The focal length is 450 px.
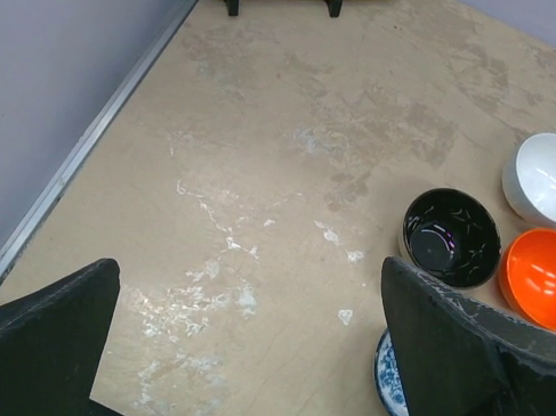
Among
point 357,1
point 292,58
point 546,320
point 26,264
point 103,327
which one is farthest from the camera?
point 357,1

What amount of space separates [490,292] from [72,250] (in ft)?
1.552

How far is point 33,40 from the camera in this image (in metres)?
0.391

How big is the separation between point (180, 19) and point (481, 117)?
43.2 centimetres

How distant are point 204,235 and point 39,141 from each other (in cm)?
20.3

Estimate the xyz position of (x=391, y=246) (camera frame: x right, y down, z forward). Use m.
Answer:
(0.133, 0.045, 0.525)

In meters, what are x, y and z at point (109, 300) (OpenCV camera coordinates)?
(-0.053, 0.029, 0.140)

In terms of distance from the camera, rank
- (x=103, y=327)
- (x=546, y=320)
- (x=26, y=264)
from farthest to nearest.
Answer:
1. (x=546, y=320)
2. (x=26, y=264)
3. (x=103, y=327)

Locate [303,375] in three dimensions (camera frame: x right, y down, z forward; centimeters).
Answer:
(2.6, 17.3, 46.3)

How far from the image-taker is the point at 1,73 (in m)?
0.374

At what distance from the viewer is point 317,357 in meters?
0.472

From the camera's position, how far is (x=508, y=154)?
59.8 centimetres

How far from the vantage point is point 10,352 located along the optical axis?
3.44 inches

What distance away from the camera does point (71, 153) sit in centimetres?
51.3

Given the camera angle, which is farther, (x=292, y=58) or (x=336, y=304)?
(x=292, y=58)

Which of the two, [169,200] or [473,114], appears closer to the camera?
[169,200]

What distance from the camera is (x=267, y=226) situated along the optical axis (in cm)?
50.8

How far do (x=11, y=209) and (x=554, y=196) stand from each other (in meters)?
0.637

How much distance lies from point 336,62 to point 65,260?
41.7cm

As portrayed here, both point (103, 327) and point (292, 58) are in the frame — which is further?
point (292, 58)

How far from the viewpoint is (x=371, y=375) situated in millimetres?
475

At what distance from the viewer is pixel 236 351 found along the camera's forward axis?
1.508 feet

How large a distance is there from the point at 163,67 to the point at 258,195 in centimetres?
20.5
